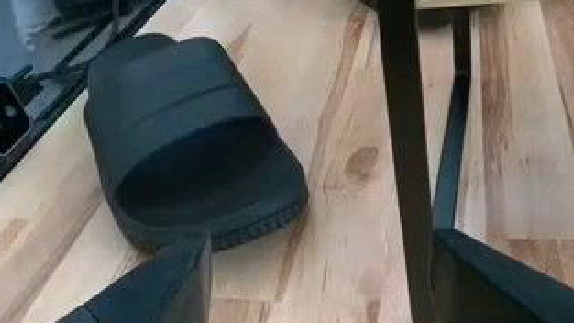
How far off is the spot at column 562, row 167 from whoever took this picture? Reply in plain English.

The depth of the spot at column 562, row 167 is 29.0 centimeters.

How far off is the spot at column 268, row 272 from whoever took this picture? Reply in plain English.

The depth of the spot at column 268, row 272 is 27.5 centimeters.

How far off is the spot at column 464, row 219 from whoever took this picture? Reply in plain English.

The depth of the spot at column 464, row 219 is 27.6 centimeters.

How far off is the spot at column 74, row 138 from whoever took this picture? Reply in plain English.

The depth of the spot at column 74, row 138 is 42.1 centimeters.

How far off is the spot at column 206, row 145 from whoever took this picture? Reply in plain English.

The depth of the spot at column 206, row 145 is 31.3 centimeters.

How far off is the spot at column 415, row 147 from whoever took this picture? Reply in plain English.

The depth of the spot at column 415, row 147 is 18.6 centimeters.

